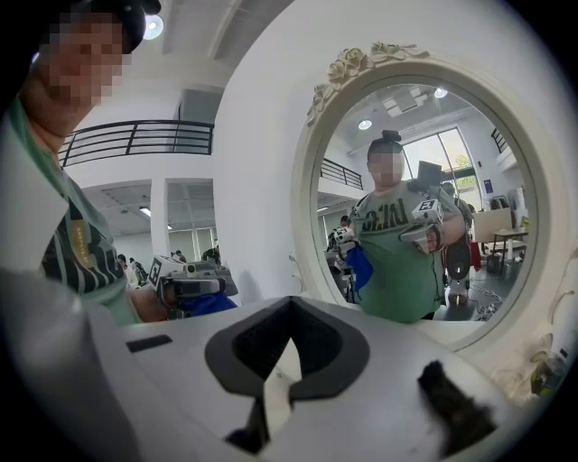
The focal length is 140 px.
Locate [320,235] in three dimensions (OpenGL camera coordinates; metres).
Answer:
(0.082, -0.014, -0.369)

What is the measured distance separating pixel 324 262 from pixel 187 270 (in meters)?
0.34

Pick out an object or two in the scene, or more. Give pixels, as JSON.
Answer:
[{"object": "mirror", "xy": [425, 199]}]

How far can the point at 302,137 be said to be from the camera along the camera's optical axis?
31.1 cm

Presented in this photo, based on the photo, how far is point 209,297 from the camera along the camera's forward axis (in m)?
0.20

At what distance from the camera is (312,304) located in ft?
0.30

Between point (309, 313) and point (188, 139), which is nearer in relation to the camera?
point (309, 313)

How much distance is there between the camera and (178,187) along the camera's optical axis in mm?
2117

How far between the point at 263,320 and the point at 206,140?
3215 mm

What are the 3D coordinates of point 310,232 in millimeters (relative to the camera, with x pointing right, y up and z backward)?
(53, -6, -362)

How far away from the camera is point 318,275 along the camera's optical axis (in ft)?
1.13

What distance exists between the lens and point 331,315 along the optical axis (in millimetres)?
73

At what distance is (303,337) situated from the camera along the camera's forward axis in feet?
0.28

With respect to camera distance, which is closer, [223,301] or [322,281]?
[223,301]

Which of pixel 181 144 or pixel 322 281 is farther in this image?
pixel 181 144

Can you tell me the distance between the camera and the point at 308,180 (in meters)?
0.34

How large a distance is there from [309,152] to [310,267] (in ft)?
0.97

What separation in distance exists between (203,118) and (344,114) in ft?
11.23
